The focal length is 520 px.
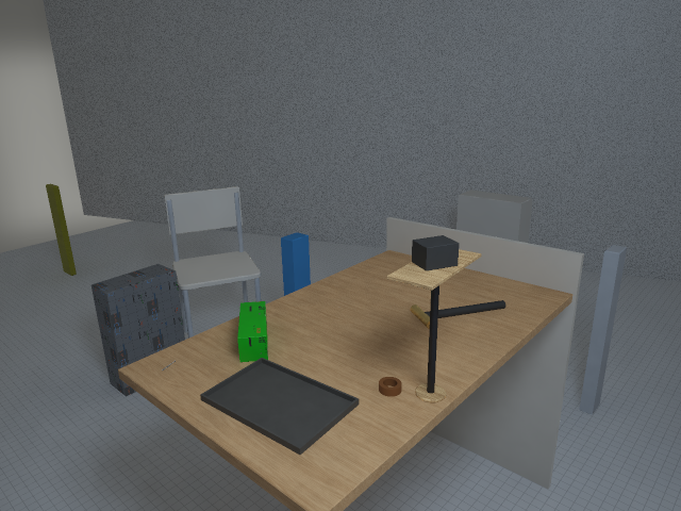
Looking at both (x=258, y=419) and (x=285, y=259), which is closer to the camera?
(x=258, y=419)

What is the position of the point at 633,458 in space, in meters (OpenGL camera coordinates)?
(1.124, -0.782, -2.094)

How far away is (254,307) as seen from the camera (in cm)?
146.2

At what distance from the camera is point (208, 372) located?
1.273 metres

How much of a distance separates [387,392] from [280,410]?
24.3cm

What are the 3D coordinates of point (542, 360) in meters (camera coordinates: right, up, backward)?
(0.679, -0.356, -1.817)

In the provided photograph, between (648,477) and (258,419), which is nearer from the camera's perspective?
(258,419)

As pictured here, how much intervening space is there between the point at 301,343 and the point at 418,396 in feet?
1.228

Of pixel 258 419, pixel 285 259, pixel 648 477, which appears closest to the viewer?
pixel 258 419

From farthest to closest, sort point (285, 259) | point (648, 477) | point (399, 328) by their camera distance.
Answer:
point (285, 259) > point (648, 477) > point (399, 328)

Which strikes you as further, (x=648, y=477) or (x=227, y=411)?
(x=648, y=477)

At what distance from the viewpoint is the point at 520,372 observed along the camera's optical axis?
188.1 centimetres

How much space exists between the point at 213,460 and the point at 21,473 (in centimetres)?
76.3

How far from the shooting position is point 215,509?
1.827 meters

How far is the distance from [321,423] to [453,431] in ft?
4.059

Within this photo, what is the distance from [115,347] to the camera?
2383 millimetres

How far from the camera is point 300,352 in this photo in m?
1.358

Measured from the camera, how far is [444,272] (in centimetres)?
103.8

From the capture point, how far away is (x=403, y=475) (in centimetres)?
199.5

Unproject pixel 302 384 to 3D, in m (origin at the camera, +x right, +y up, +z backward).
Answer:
(-0.089, -0.304, -1.215)

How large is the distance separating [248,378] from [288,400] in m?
0.139

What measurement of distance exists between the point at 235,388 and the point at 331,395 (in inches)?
8.91

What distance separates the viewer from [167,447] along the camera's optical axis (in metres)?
2.128
